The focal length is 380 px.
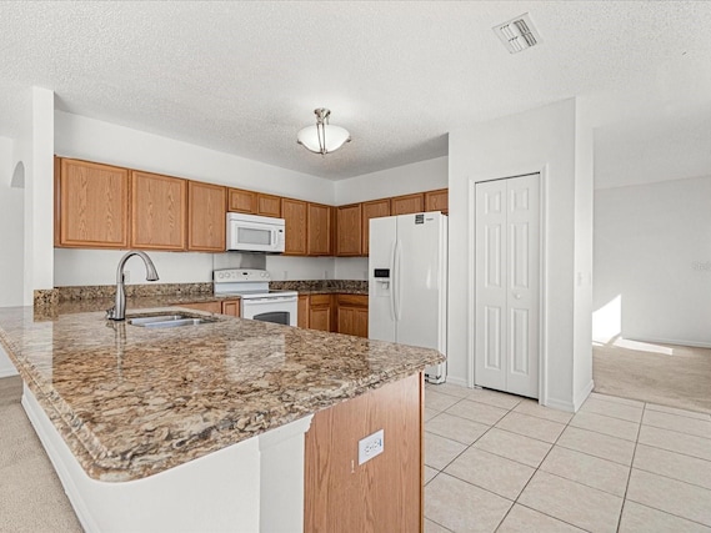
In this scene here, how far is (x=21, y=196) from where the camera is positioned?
13.0 feet

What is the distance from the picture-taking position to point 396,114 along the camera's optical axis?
338cm

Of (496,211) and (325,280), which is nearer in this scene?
(496,211)

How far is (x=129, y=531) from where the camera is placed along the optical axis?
1.14m

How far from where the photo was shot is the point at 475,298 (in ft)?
11.9

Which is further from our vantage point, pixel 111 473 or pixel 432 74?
pixel 432 74

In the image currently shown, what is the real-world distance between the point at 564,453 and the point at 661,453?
0.61 metres

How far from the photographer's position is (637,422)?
9.53 feet

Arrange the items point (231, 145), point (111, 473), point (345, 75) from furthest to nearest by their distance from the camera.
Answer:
point (231, 145) > point (345, 75) > point (111, 473)

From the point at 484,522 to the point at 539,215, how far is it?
2.42 meters

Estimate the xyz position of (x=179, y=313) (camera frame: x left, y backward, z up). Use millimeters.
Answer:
(1099, -2291, -295)

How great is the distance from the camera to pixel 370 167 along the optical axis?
17.0ft

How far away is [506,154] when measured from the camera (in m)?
3.43

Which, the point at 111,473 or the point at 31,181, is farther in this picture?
the point at 31,181

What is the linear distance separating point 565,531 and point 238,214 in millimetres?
3765

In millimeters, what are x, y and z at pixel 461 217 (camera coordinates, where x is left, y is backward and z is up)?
(-1031, -3720, 477)

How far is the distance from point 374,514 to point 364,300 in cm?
361

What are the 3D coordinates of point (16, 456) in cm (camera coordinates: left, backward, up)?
(206, -219, -115)

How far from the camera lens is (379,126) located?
3677mm

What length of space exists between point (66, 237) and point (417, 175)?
390 centimetres

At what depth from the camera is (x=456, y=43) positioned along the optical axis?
2.32m

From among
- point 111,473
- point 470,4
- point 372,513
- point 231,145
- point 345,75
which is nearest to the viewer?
point 111,473

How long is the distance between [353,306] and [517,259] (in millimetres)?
2139
